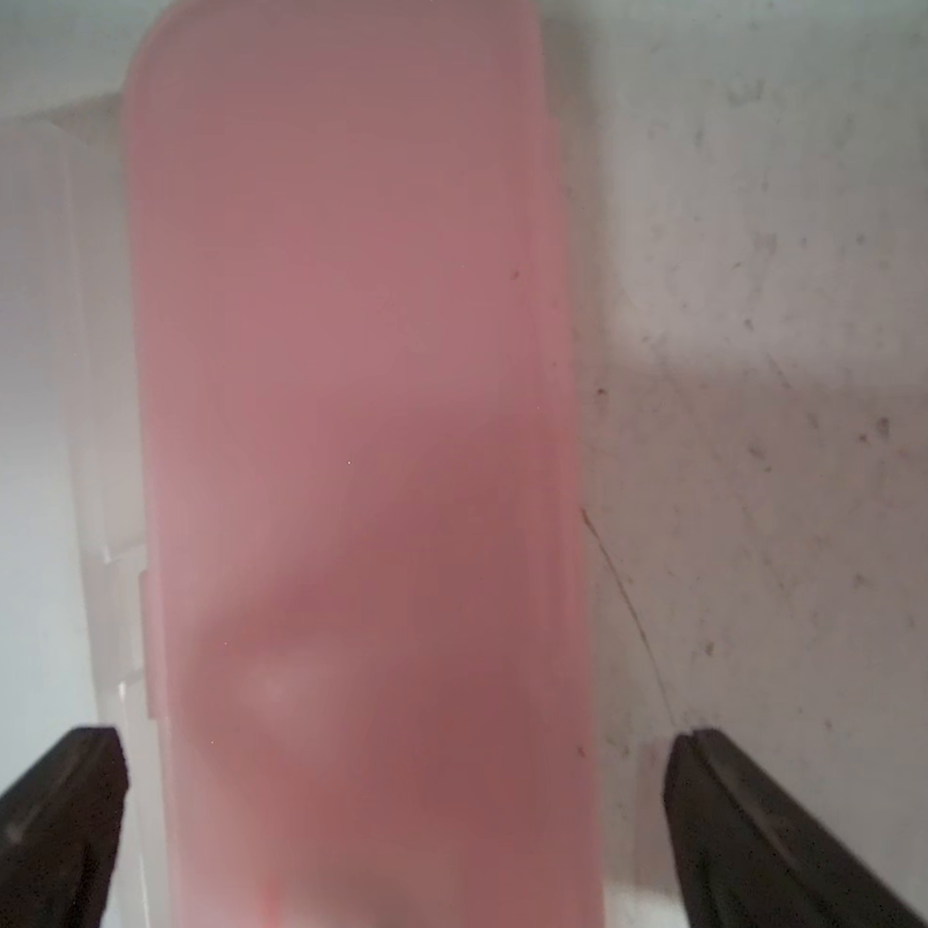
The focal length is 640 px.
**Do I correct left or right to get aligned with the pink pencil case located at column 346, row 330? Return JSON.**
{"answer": "left"}

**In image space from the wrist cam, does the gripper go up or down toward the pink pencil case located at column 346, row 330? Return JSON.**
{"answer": "up"}

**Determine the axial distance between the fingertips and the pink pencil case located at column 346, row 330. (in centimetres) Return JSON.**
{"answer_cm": 4}

